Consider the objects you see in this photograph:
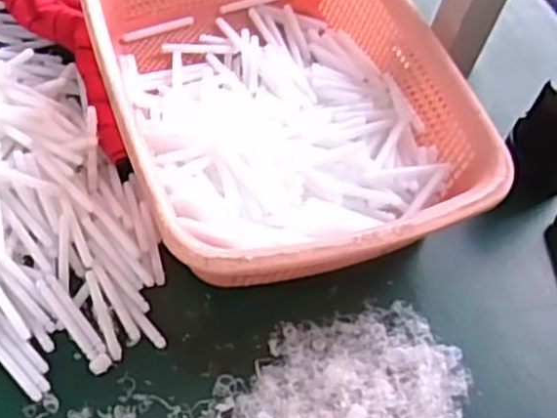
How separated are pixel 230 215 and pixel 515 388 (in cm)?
19.7

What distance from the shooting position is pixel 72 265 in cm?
42.3

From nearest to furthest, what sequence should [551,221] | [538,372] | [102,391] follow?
[102,391]
[538,372]
[551,221]

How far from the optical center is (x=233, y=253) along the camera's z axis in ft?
1.22

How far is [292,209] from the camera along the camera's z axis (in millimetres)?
430

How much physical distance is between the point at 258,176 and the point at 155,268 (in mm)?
86

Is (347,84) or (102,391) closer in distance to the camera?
(102,391)

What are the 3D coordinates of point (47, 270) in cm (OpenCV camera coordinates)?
(-14.0, 3.7, 41.3)

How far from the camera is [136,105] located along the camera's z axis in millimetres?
477

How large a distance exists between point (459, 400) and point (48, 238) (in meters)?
0.26

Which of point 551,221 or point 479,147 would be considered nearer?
point 479,147

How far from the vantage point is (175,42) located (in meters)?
0.55

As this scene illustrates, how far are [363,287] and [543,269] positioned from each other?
0.12 meters

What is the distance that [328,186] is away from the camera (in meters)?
0.45

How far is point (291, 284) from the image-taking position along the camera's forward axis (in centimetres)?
45.0

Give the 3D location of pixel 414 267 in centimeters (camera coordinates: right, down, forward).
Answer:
(8.8, 3.9, 47.5)

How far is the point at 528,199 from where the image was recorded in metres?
0.51

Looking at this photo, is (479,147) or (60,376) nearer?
(60,376)

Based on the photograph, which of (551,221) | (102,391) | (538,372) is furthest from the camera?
(551,221)

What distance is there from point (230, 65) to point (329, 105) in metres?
0.09

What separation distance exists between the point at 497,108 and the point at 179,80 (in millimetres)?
245

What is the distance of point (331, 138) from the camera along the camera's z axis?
1.539ft

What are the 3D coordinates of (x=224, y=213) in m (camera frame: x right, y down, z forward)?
(-0.032, 0.003, 0.417)
